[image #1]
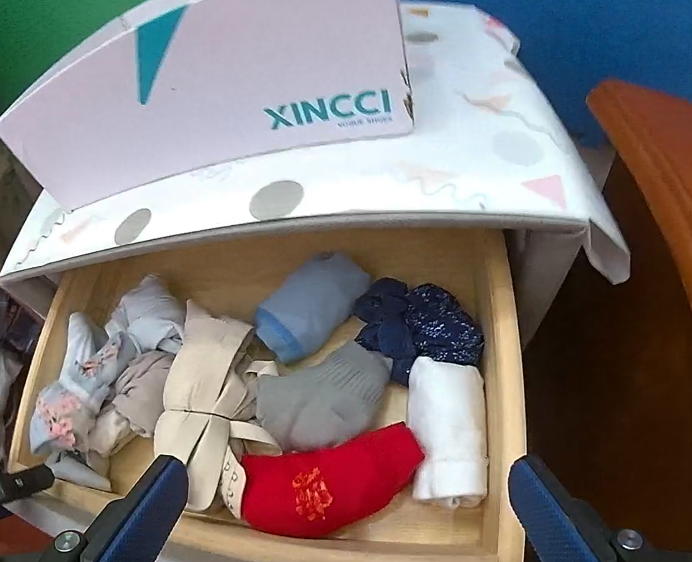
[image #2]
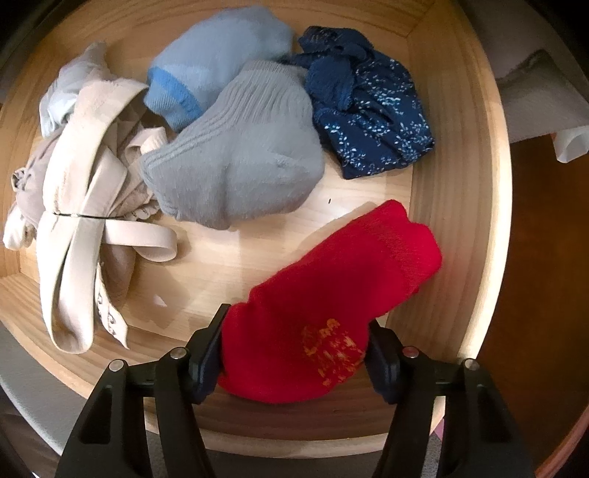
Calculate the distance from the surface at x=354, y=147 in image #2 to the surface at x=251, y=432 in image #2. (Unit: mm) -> 162
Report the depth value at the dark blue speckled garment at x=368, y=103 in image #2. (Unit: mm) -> 108
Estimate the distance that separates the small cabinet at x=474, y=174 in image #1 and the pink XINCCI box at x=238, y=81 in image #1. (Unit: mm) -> 137
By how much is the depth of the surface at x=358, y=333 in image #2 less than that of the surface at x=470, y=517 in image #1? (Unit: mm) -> 122
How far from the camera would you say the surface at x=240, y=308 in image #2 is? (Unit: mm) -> 96
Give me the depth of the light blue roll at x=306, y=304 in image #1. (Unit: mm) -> 285
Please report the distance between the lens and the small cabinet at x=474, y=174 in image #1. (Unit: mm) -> 194
